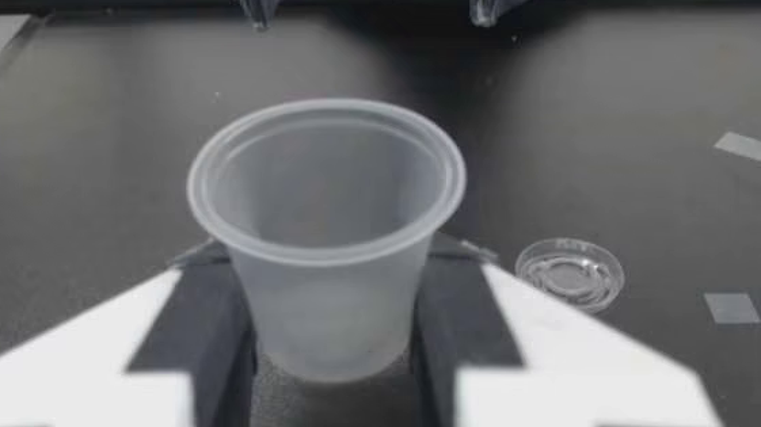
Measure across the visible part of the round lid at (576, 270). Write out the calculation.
Actual size ≈ 4.3 cm
Opposite edges: (527, 246), (618, 291)
Apparent size = √((618 - 527)² + (291 - 246)²) = 102 px
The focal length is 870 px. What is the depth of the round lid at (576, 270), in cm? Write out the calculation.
Depth = focal length · actual size / apparent size = 870 · 4.3 / 102 = 36.7 cm
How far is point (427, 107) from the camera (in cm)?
47.5
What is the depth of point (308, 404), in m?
0.33
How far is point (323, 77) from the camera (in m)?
0.51
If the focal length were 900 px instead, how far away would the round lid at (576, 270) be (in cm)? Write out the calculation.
Depth = focal length · actual size / apparent size = 900 · 4.3 / 102 = 37.9 cm
